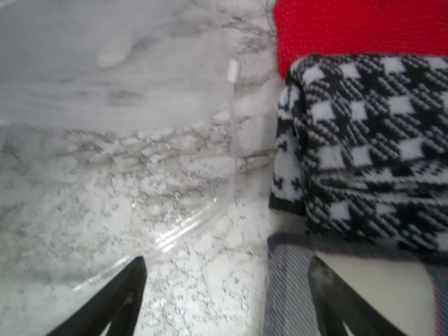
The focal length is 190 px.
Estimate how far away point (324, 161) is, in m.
0.151
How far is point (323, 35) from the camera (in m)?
0.235
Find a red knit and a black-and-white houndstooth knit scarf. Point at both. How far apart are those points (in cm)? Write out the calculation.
Red knit: pixel (328, 27), depth ≈ 23.5 cm
Black-and-white houndstooth knit scarf: pixel (388, 167), depth ≈ 16.3 cm
Offset in the image plane ≈ 16.3 cm
Depth offset = 23.5 - 16.3 = 7.2 cm
Distance = √(offset in the image plane² + depth offset²) = √(16.3² + 7.2²) = 17.8 cm
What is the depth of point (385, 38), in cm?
22.2
